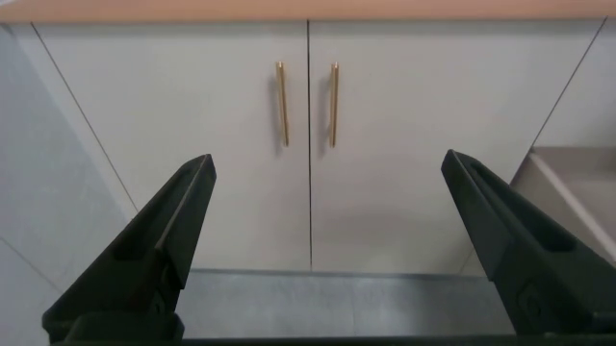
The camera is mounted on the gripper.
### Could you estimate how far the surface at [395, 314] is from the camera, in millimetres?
The depth is 868 mm.

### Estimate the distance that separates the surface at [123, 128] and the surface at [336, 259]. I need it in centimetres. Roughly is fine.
Estimated: 57 cm.

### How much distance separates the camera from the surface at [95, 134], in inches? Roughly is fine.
The camera is 22 in from the surface at [95, 134].

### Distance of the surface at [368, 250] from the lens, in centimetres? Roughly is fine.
Approximately 79 cm.

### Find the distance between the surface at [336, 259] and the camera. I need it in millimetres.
I'd say 813 mm.

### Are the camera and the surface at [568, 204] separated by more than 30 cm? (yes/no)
yes

